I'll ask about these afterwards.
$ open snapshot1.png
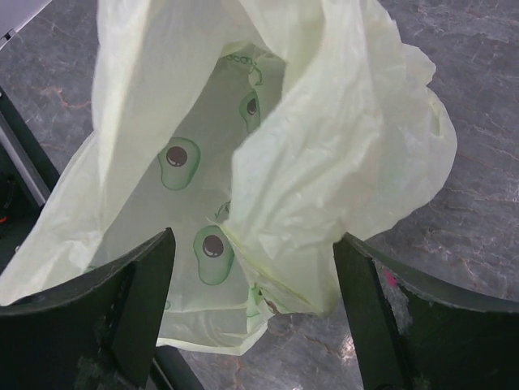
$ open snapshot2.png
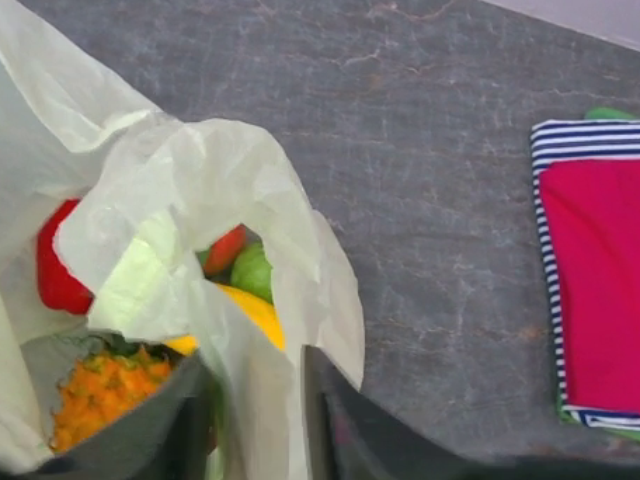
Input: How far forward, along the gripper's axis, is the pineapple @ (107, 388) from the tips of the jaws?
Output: 11 cm.
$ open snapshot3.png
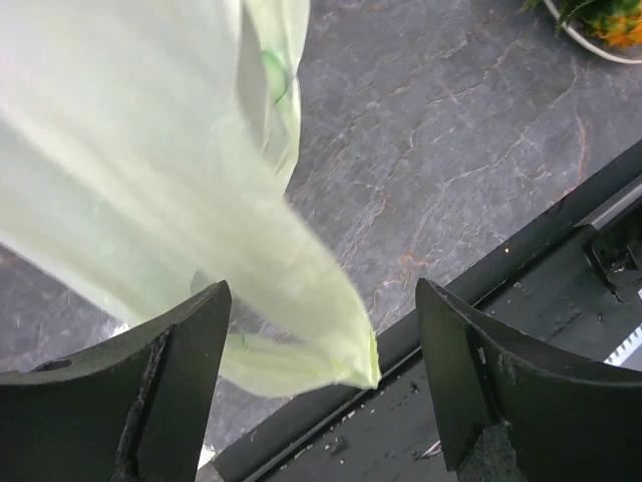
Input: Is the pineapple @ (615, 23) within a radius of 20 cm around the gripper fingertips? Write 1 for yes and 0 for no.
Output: 0
